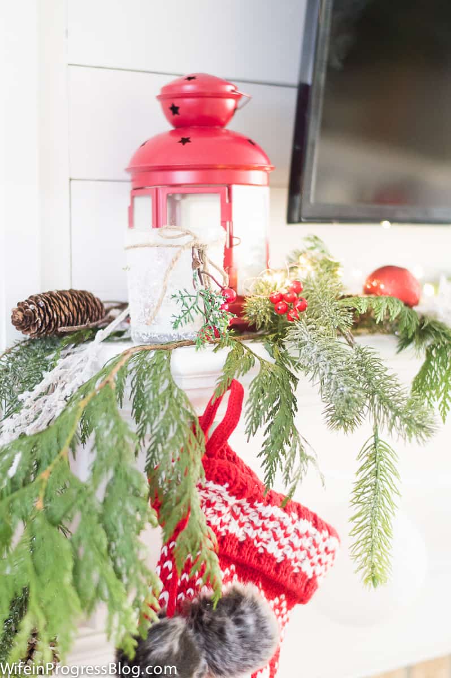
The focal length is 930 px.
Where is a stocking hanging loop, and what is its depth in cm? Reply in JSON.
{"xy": [227, 418], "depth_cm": 91.8}
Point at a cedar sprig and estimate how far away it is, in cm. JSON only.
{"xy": [174, 460], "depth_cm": 80.7}
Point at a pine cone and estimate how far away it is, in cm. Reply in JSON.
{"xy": [56, 312], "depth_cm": 100.8}
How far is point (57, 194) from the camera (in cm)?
112.5
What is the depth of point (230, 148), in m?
1.012
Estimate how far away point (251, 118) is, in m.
1.219
